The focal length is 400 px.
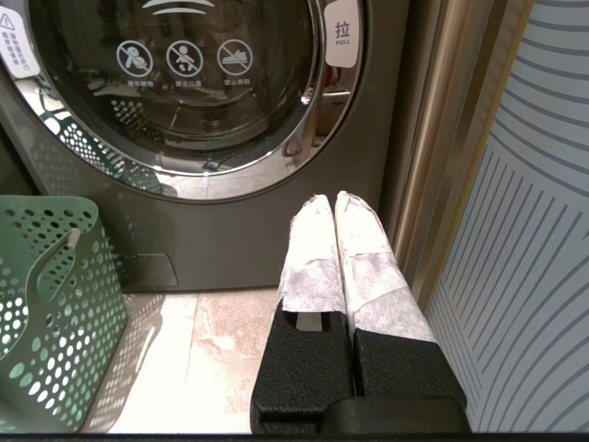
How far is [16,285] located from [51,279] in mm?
63

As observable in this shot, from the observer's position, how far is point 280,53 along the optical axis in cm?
60.4

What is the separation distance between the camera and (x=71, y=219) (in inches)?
30.81

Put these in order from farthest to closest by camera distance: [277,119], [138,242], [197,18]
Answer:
[138,242] → [277,119] → [197,18]

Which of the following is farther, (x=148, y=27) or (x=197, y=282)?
(x=197, y=282)

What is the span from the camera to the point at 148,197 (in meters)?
0.759

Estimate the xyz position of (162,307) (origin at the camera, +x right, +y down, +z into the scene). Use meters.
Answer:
(-0.307, 0.201, 0.931)

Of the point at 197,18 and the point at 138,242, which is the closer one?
the point at 197,18

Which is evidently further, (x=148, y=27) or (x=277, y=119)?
(x=277, y=119)

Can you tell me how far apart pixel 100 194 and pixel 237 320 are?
0.389 metres

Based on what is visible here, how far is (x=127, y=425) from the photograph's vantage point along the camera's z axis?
0.744 metres

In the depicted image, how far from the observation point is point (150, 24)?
56.2 cm

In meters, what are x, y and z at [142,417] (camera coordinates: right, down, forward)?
(-0.287, 0.370, 0.749)

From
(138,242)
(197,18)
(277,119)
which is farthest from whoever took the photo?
(138,242)

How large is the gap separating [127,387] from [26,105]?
0.546 m

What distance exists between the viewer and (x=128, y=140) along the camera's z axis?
0.675m

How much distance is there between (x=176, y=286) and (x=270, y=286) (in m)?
0.220

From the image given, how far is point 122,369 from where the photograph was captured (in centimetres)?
82.4

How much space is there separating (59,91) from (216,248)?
1.327 feet

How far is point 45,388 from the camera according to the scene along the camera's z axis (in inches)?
23.82

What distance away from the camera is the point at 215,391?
2.574 feet

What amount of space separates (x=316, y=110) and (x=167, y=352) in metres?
0.586

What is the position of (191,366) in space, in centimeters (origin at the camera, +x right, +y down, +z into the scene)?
(-21.3, 30.0, 82.6)
